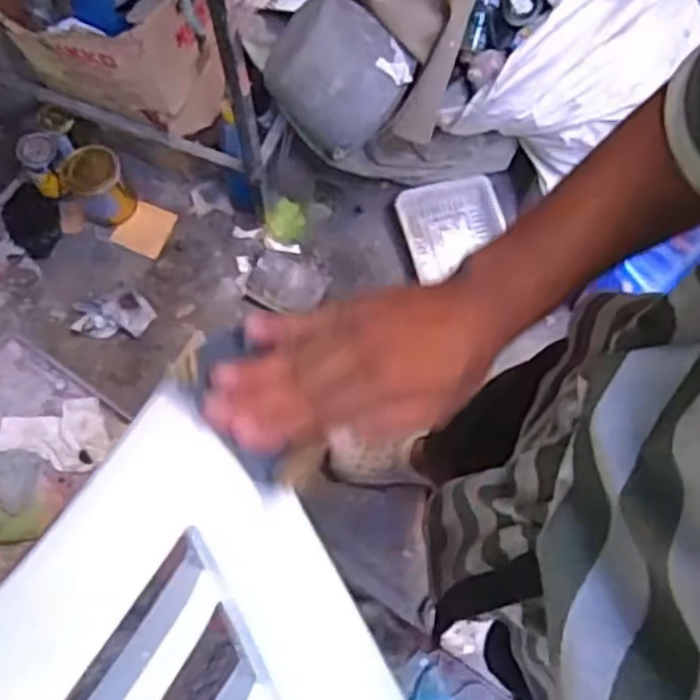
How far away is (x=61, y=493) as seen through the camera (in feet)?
2.243

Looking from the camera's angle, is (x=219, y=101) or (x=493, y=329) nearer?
(x=493, y=329)

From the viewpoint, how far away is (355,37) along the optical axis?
1.235 m

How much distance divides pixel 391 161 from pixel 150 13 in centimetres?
49.7

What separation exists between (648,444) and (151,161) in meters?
1.378

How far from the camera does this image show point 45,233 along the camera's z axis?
150.5cm

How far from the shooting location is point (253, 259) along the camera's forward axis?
150.7 centimetres

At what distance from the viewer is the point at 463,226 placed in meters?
1.530

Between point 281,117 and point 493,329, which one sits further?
point 281,117

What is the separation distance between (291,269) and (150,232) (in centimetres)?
30.1

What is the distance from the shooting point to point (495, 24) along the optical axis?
1.229 meters

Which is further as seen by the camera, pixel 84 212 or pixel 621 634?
pixel 84 212

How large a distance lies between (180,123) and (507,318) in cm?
107.0

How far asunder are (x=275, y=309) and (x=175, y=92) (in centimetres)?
43.5

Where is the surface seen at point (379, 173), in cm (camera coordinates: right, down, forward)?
(5.6, -33.6, 144.8)

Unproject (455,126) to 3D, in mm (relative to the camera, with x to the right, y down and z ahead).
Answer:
(173, -366, 1251)

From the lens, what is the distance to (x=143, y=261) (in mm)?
1502

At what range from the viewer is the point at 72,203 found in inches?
59.62

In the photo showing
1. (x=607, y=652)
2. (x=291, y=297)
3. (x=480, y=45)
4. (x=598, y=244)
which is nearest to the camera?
(x=607, y=652)

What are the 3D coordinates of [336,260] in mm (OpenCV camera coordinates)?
(-26, -168, 1432)

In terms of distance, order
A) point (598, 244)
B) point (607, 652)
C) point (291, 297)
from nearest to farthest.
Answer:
point (607, 652), point (598, 244), point (291, 297)

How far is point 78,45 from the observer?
45.67 inches

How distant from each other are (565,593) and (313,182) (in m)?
1.325
